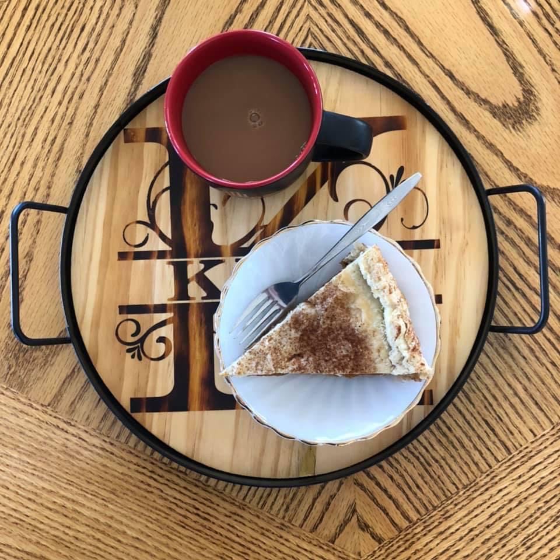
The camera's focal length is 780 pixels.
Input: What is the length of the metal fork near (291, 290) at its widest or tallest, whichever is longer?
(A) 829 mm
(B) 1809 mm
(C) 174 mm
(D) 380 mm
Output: (C)
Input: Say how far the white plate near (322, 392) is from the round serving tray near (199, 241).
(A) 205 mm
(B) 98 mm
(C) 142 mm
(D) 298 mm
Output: (C)
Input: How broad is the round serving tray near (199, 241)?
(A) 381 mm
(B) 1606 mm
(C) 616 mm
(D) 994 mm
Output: (A)
